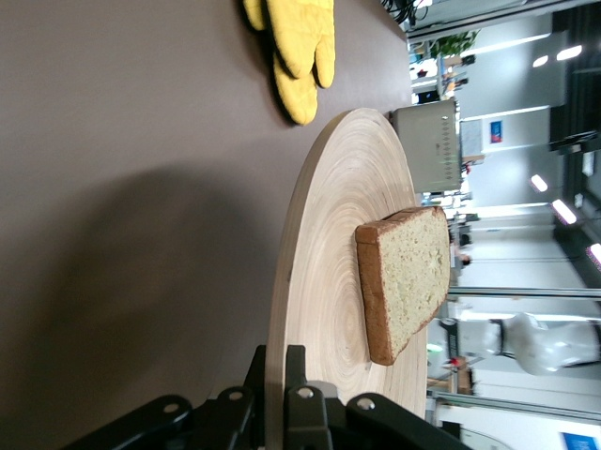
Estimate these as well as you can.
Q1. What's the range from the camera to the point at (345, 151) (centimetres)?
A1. The point at (345, 151) sits about 22.0 cm away.

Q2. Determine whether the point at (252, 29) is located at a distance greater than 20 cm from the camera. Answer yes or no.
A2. yes

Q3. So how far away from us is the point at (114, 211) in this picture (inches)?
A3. I'd estimate 7.8 in.

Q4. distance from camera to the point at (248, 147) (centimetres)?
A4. Somewhere near 33.1 cm.

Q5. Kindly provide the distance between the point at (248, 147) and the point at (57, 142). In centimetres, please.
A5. Around 17.6 cm, point to point.

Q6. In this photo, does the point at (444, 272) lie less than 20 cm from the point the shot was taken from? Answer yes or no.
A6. no

